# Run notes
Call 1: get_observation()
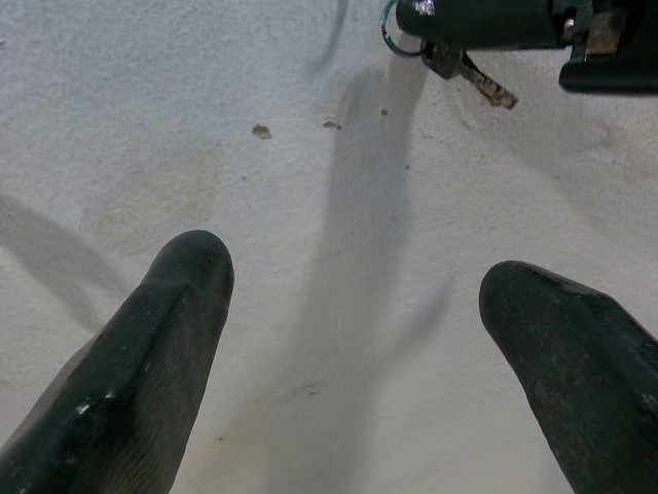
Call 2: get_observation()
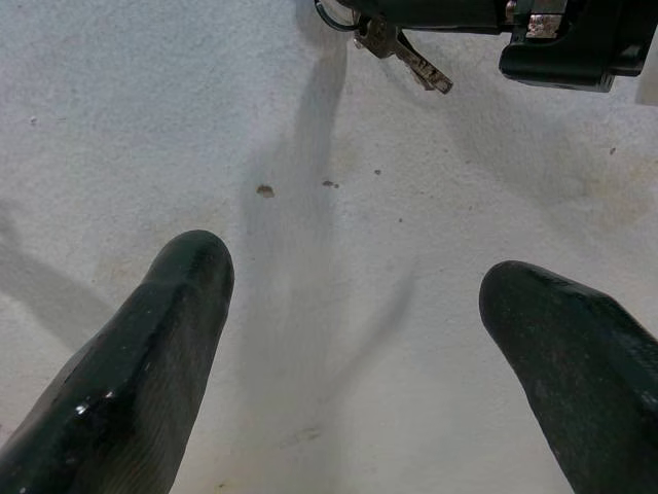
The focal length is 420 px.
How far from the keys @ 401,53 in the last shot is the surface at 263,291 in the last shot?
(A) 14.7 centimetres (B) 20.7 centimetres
(A)
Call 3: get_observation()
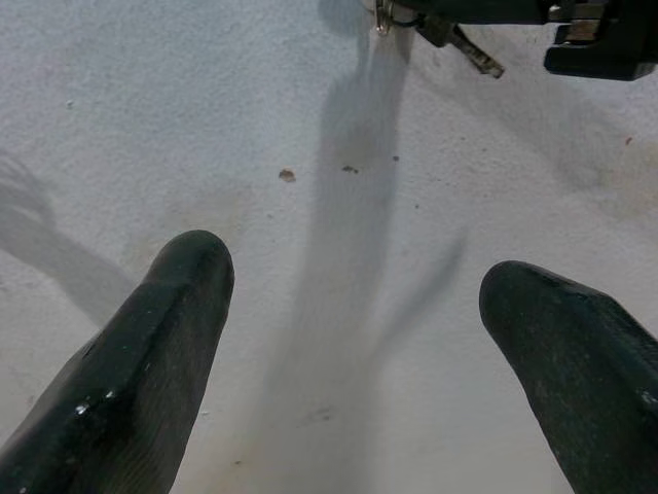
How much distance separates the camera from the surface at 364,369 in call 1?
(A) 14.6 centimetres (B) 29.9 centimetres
(B)
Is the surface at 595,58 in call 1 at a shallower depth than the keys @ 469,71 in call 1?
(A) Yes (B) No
(A)
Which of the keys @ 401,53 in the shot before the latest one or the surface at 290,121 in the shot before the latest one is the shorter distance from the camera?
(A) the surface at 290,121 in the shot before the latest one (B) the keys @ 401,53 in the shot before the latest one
(B)
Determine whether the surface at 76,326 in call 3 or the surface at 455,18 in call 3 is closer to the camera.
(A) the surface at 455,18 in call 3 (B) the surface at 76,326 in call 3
(A)
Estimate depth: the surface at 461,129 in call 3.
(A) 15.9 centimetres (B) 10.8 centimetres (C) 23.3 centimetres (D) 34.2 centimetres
(C)
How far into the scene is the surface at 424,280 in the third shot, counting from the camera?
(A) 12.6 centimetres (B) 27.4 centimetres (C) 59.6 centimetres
(B)
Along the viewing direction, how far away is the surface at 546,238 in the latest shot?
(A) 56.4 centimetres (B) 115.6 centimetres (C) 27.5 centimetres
(C)
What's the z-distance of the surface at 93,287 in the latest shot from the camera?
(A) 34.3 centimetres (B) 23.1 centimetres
(B)
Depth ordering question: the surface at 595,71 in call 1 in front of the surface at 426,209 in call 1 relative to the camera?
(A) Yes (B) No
(A)
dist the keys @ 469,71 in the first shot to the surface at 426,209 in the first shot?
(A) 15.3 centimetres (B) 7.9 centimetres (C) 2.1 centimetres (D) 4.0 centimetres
(B)
